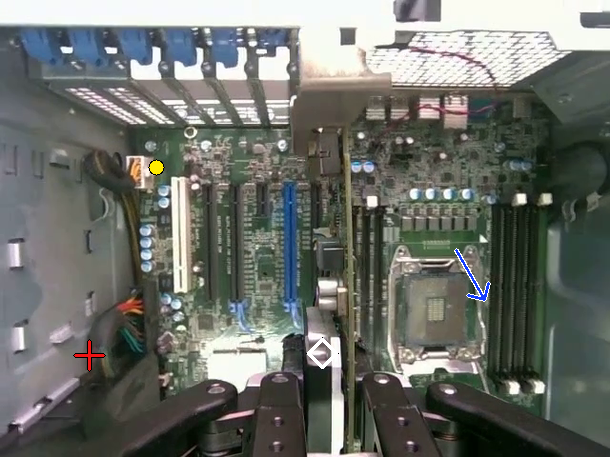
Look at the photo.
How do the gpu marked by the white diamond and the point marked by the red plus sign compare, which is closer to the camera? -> gpu marked by the white diamond
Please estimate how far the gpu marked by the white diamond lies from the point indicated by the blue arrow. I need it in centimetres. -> 22.7
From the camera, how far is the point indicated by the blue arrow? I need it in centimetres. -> 30.0
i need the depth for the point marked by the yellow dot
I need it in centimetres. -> 28.5
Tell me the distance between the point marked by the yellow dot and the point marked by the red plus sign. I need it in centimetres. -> 13.9
